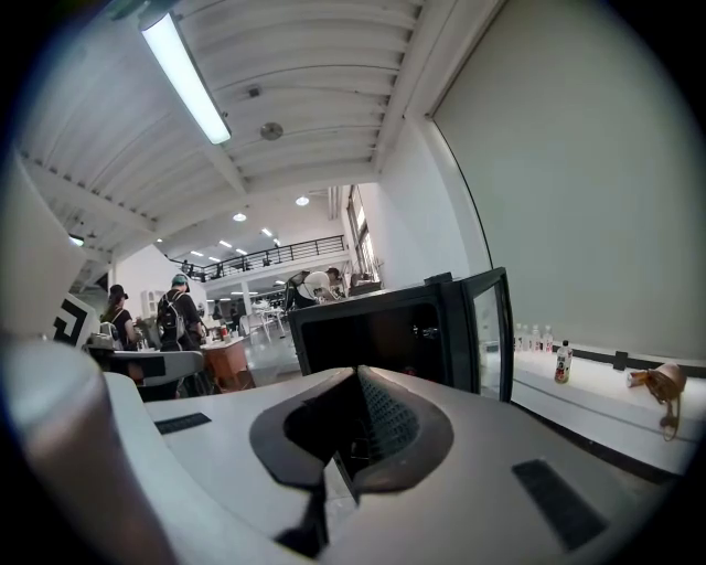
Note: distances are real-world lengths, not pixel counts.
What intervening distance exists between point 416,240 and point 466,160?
980mm

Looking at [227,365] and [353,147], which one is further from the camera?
[353,147]

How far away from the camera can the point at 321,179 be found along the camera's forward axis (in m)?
2.338

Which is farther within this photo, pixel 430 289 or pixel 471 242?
pixel 471 242

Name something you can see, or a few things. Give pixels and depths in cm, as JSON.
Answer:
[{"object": "open fridge", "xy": [381, 326], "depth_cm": 68.0}]

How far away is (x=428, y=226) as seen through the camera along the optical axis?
160.0 centimetres

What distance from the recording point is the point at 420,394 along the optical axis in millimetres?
69

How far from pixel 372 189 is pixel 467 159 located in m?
2.112

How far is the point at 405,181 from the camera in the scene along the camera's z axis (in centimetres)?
183.2

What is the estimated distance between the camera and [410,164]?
1634mm

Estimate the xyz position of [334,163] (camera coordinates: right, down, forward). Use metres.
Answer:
(-0.331, -1.937, 2.356)

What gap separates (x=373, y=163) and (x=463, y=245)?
2144 mm

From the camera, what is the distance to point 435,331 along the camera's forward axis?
14.14 inches

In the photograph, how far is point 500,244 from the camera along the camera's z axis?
1026 mm

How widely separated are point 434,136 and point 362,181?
1467 mm

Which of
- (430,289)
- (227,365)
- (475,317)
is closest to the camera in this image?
(475,317)

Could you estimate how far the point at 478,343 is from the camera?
0.252m

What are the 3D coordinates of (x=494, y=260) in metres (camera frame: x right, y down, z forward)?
(1.097, -0.186, 1.101)
